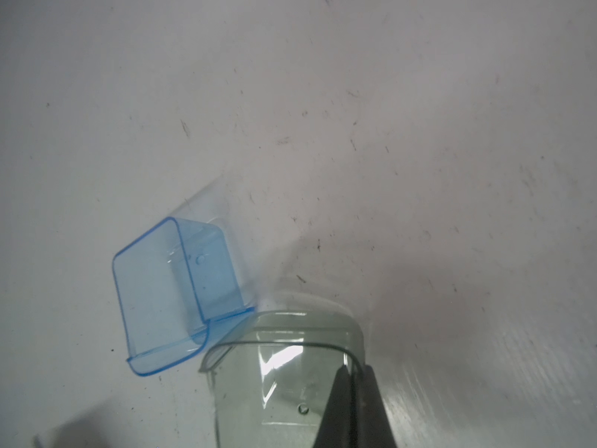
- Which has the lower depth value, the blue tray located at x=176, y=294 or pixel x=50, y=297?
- The blue tray located at x=176, y=294
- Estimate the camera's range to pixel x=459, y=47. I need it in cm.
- Roughly 9.3cm
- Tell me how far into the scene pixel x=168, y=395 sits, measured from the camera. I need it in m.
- Roughly 0.159m
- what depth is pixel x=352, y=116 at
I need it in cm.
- Roughly 11.2cm
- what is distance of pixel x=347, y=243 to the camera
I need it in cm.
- Roughly 11.1cm
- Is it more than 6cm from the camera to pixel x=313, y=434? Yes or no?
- Yes
